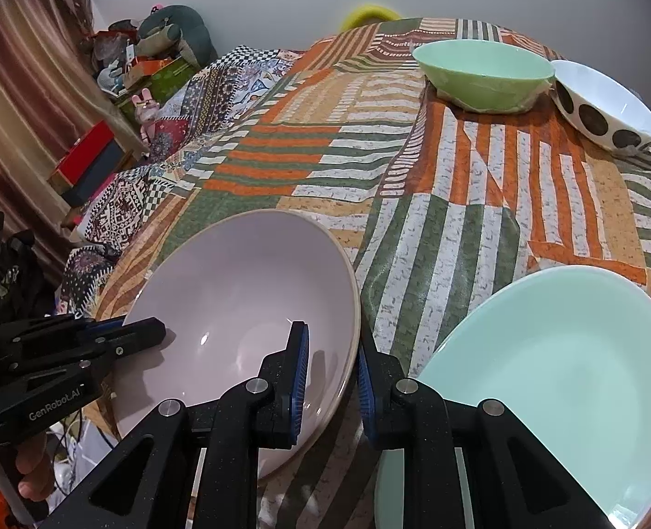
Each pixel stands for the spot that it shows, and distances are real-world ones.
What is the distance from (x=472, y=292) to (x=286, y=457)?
0.118m

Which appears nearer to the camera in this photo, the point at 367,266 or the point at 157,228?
the point at 367,266

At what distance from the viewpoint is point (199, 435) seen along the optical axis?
0.206 ft

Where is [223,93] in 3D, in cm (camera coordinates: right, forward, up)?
(-31.6, 72.3, 52.7)

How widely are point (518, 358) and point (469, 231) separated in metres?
0.076

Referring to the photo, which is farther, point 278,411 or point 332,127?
point 332,127

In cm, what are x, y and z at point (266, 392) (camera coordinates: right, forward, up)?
(-1.7, 7.4, -3.6)

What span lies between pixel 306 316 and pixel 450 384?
0.081 meters

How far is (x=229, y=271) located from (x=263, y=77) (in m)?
0.713

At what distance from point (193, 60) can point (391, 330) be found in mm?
1682

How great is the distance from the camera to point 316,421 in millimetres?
90

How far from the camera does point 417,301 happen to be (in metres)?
0.144

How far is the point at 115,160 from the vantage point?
0.785 meters

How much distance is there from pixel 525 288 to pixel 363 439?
10.7 centimetres

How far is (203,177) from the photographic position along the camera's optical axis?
0.938ft

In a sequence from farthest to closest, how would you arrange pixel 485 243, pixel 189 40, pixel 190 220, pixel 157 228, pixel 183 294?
pixel 189 40, pixel 157 228, pixel 190 220, pixel 183 294, pixel 485 243

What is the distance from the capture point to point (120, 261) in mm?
267

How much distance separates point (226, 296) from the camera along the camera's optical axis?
0.588 feet

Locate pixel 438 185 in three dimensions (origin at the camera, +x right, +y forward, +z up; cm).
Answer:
(7.0, 16.3, 4.9)

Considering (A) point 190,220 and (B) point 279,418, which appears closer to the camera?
(B) point 279,418

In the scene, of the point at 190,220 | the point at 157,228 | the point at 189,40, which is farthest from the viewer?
the point at 189,40

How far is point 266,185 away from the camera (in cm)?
25.1

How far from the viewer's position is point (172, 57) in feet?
3.640
